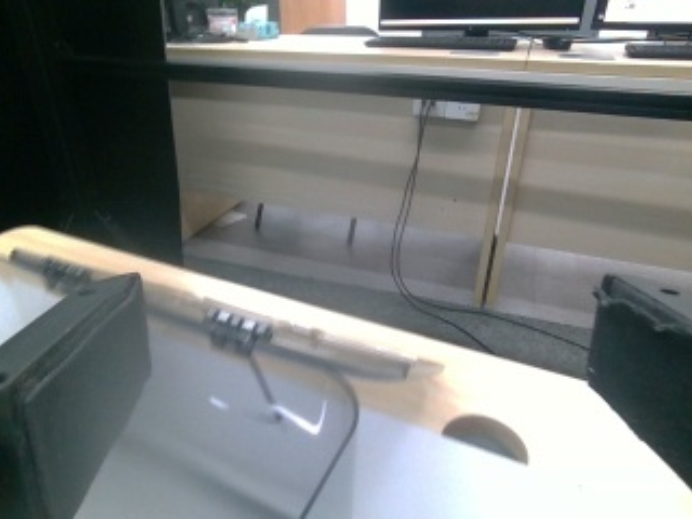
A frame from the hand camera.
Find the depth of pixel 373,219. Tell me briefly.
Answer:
Approximately 1.48 meters.
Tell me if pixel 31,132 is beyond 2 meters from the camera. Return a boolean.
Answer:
false
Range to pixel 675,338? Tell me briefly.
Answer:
0.07 meters from the camera.
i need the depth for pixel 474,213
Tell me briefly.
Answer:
Approximately 1.36 meters.
